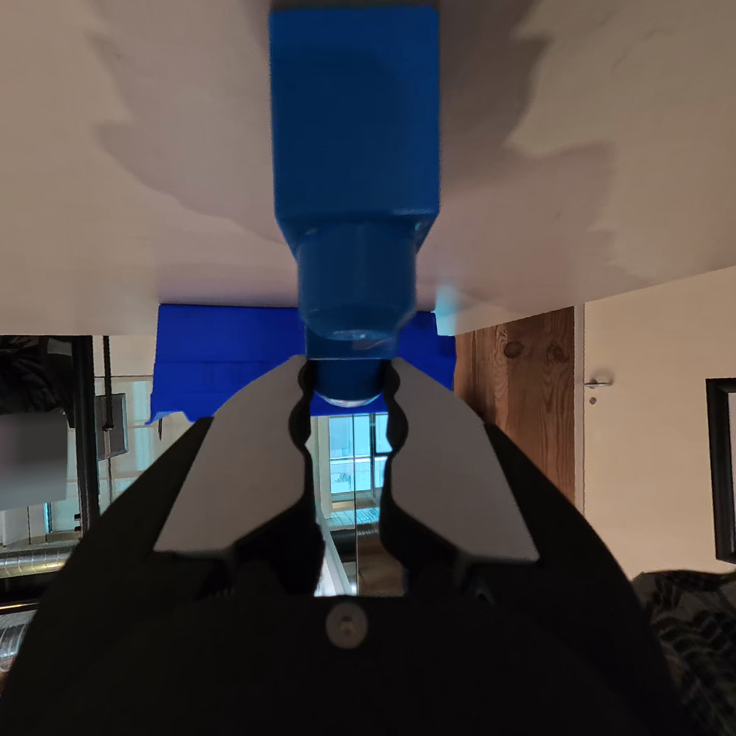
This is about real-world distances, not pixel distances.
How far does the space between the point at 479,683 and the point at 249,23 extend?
0.115 metres

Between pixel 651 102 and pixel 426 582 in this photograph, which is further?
pixel 651 102

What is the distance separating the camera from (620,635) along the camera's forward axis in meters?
0.053

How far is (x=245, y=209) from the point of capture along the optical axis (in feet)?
0.460

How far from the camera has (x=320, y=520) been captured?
14.163ft

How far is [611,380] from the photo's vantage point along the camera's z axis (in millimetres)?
1968

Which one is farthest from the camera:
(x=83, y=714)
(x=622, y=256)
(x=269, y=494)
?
(x=622, y=256)

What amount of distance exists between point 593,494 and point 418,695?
251.4cm

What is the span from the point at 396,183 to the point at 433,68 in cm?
2.1

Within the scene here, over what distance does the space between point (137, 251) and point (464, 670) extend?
21.3 centimetres

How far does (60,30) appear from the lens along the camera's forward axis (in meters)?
0.068

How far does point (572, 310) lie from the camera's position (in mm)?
701

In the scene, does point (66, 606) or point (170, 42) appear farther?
point (170, 42)

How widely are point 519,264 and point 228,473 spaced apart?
0.214 meters

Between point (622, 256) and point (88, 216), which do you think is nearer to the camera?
point (88, 216)

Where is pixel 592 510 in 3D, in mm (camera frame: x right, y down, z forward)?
(1315, 853, 2082)

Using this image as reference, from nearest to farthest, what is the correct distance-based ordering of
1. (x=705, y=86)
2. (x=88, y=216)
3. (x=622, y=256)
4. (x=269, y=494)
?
(x=269, y=494)
(x=705, y=86)
(x=88, y=216)
(x=622, y=256)

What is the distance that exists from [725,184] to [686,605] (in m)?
0.274

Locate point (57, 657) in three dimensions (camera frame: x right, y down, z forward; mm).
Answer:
(-44, 41, 44)

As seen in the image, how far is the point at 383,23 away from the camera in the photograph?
66 mm

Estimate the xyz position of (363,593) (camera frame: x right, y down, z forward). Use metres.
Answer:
(-0.061, 2.352, 3.488)

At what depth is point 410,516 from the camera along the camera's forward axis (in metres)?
0.068

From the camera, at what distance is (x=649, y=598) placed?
0.872 ft
